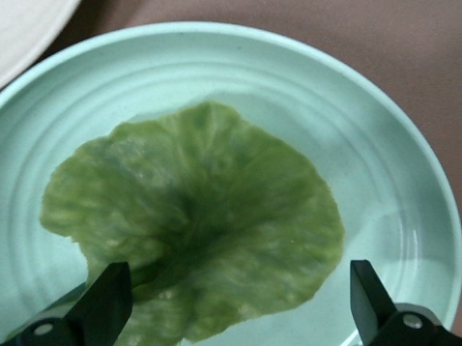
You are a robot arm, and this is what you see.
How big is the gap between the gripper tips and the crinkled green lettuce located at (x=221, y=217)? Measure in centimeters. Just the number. 2.9
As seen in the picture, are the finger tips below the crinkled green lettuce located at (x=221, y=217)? yes
